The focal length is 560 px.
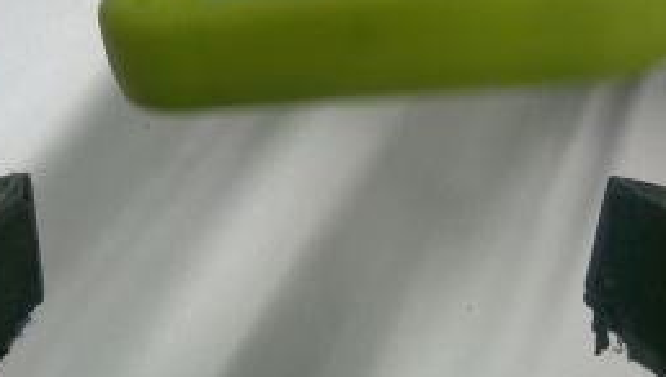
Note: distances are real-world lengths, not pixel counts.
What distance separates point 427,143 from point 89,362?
0.139 m

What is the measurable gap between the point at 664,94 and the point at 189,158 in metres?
0.198

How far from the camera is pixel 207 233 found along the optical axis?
185 mm

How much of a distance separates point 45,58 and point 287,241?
0.117 meters

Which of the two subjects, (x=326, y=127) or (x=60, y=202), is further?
(x=326, y=127)

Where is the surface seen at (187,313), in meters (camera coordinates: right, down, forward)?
(-0.046, 0.039, 0.173)

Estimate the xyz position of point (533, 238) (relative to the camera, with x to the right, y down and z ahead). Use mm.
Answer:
(69, 17, 208)

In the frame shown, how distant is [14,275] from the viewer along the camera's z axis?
0.075 m

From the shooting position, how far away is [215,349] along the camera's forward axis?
0.560 feet

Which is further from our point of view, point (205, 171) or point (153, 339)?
point (205, 171)

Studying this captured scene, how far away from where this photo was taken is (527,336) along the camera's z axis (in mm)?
192

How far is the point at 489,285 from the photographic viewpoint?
0.647ft

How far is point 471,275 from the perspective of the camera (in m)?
0.198

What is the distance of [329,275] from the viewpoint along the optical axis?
18.8 cm

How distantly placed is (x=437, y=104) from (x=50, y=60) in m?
0.152

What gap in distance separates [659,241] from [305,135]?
0.140m

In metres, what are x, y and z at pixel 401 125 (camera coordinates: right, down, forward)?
(0.025, -0.024, 0.218)

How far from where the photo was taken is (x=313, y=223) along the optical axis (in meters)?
0.194

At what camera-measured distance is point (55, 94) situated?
0.644 feet

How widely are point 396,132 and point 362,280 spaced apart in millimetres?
60
